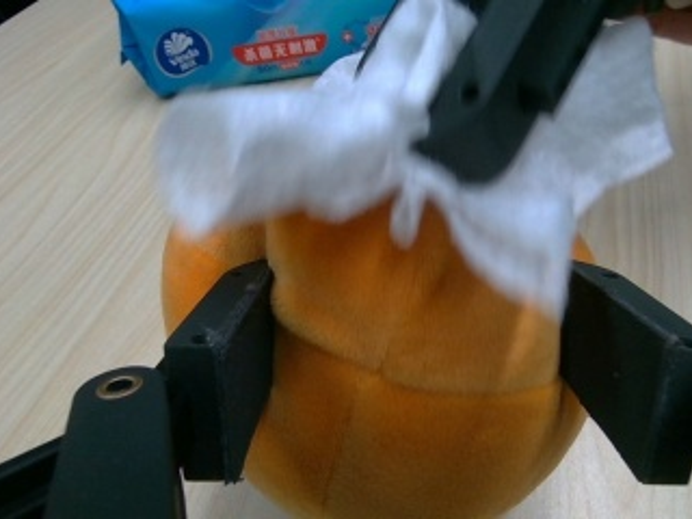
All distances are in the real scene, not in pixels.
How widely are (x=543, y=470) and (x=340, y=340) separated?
47 mm

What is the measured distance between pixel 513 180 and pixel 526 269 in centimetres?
1.6

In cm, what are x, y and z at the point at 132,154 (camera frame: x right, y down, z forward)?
(-13.1, -6.5, 29.6)

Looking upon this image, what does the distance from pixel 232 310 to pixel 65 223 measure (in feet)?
0.766

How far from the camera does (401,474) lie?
0.079 m

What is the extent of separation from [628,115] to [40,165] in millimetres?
328

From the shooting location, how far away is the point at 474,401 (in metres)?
0.076

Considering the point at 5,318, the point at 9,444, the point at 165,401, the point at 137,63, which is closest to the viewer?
the point at 165,401

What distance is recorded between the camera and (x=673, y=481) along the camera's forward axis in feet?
0.218

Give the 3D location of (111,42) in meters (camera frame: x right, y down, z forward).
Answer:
(-0.196, -0.183, 0.403)

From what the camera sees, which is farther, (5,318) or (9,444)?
(5,318)

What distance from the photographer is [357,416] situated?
3.11 inches

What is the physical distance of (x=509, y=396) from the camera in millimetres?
79

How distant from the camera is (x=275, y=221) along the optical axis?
82 mm

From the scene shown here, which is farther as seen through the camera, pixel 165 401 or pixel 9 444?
pixel 9 444

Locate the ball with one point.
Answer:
(394, 398)

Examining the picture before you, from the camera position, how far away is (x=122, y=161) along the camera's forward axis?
293 mm

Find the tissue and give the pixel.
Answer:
[373,152]

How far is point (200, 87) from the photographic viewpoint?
1.053 feet
